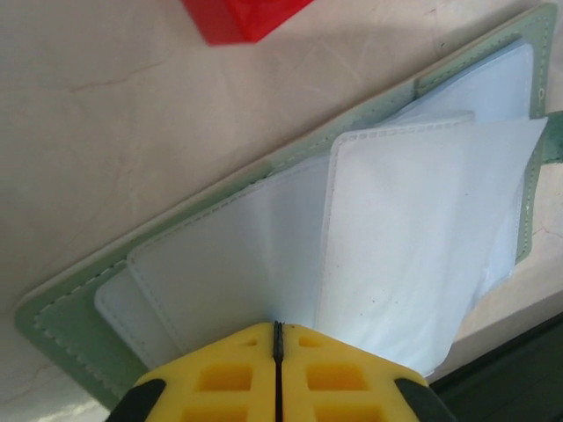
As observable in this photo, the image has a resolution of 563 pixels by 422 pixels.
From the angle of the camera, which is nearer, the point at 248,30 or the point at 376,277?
the point at 248,30

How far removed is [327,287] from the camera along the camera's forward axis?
9.8cm

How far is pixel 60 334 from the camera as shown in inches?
2.73

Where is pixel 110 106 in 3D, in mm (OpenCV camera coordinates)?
(-29, -18, 60)

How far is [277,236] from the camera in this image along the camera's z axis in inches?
3.33

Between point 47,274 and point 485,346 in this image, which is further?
point 485,346

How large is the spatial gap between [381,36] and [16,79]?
0.07 m

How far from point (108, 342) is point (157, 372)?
0.060ft

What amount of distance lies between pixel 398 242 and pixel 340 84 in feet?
0.17

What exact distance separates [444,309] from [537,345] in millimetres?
123

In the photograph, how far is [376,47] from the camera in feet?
0.27

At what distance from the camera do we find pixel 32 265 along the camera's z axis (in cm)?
6.3

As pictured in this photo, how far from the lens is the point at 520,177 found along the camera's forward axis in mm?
135

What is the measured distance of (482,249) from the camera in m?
0.13

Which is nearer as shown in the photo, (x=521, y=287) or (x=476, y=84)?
(x=476, y=84)

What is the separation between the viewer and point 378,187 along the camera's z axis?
9.3 cm

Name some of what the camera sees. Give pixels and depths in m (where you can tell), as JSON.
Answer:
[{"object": "card holder", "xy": [62, 321], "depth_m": 0.069}, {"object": "clear sleeve", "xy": [413, 246]}]

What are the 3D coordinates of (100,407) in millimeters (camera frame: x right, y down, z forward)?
(-42, 47, 82)
